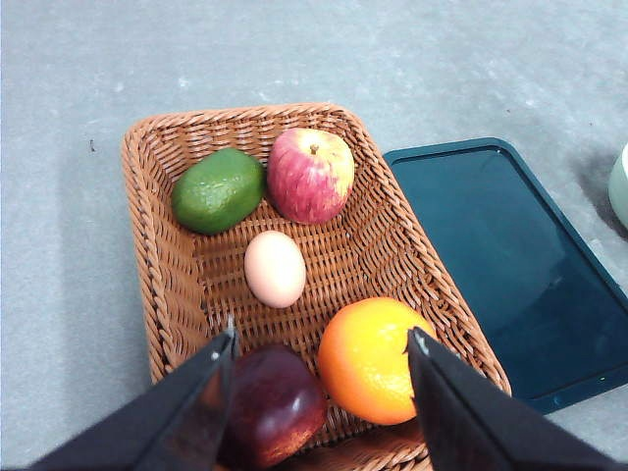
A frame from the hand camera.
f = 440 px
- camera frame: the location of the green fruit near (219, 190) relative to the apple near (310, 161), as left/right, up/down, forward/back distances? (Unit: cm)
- Left 6.7 centimeters, down 2.3 centimeters, back 0.5 centimeters
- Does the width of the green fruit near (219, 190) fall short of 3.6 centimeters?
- No
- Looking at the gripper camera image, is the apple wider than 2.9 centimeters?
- Yes
